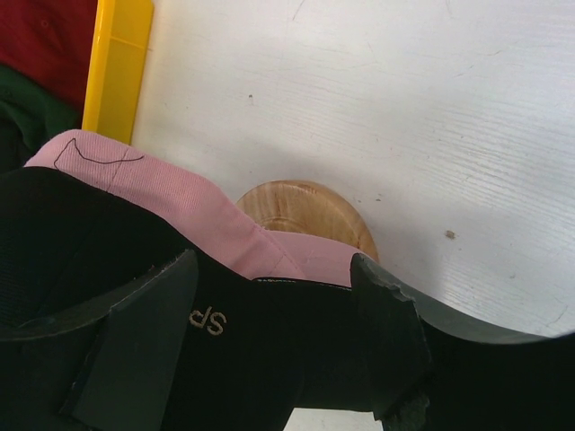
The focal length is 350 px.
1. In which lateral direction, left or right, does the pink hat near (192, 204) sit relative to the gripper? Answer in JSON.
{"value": "left"}
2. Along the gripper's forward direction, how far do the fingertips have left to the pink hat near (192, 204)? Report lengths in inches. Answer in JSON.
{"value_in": 1}
